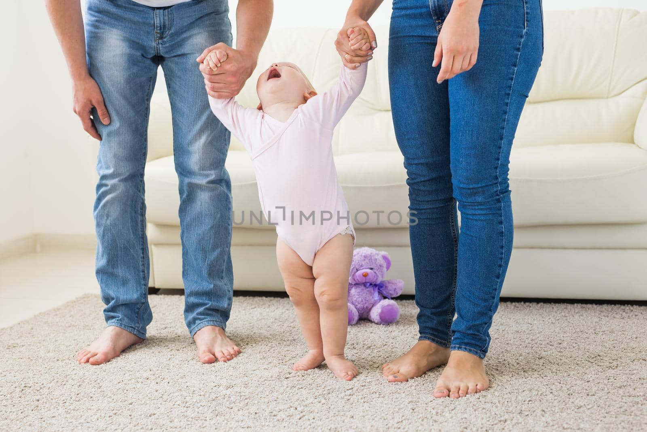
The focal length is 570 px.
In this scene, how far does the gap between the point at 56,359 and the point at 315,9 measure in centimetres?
203

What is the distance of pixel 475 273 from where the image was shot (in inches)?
42.1

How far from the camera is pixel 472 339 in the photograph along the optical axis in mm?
1099

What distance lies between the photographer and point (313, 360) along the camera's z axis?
1229 mm

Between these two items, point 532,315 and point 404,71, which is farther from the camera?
point 532,315

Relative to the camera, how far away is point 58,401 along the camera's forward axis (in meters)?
1.11

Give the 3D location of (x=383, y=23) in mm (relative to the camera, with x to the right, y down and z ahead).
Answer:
(272, -865, 2553)

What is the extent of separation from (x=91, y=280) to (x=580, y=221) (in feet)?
5.86

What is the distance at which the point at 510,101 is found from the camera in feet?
3.33

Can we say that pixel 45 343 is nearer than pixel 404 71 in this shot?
No

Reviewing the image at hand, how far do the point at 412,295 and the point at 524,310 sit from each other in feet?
1.18

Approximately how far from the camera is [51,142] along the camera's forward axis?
281cm

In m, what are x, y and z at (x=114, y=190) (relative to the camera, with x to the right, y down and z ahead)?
(-0.50, -0.06, 1.35)

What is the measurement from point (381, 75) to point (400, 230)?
84cm

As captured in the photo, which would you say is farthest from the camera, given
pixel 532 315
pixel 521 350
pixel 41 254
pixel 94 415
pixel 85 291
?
pixel 41 254

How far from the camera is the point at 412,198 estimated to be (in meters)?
1.18

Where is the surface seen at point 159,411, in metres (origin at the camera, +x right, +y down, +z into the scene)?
(-0.31, 0.36, 1.06)

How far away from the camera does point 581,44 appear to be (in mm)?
2209

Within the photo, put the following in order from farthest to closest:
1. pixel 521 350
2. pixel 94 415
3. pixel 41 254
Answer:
1. pixel 41 254
2. pixel 521 350
3. pixel 94 415

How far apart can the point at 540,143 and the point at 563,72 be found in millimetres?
317

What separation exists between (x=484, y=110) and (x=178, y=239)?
1.19 m

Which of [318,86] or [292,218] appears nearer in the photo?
[292,218]

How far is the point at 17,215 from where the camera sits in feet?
8.96
